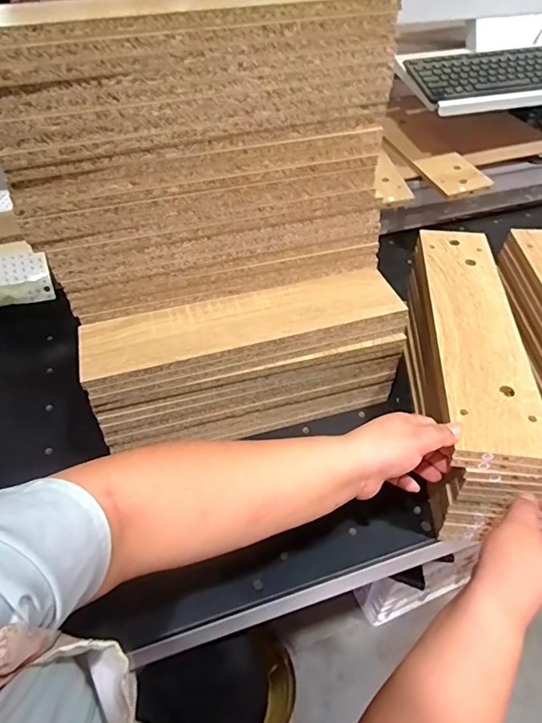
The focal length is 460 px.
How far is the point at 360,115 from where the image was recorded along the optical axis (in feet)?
1.540

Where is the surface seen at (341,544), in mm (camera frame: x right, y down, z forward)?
(79, 204, 512)

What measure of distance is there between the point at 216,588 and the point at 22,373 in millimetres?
437

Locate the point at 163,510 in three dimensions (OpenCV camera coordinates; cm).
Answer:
(-7.5, 10.4, 32.1)

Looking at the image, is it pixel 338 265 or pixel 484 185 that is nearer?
pixel 338 265

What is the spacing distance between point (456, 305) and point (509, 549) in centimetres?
28.0

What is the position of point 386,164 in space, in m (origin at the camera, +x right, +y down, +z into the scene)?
(0.211, -0.359, 0.838)

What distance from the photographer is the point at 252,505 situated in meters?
0.345

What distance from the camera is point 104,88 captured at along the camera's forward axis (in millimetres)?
384

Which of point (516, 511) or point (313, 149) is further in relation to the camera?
point (313, 149)

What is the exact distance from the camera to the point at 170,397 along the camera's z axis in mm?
519

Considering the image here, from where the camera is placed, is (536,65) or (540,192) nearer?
(536,65)

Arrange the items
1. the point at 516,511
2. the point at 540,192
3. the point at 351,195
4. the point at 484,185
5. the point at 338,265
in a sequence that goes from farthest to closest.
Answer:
the point at 540,192 > the point at 484,185 > the point at 338,265 > the point at 351,195 > the point at 516,511

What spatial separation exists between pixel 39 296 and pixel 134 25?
0.461 metres

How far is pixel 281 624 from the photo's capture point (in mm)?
1228

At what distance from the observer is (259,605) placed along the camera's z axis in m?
0.474

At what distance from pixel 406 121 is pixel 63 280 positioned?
0.848 m

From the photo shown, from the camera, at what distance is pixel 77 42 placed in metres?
0.360

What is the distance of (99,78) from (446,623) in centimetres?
51.8

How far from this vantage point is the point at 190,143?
43.6 centimetres

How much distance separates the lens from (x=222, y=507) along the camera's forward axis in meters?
0.338

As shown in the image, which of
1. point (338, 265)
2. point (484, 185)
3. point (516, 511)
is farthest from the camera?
point (484, 185)

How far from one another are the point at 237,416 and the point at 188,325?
0.132m
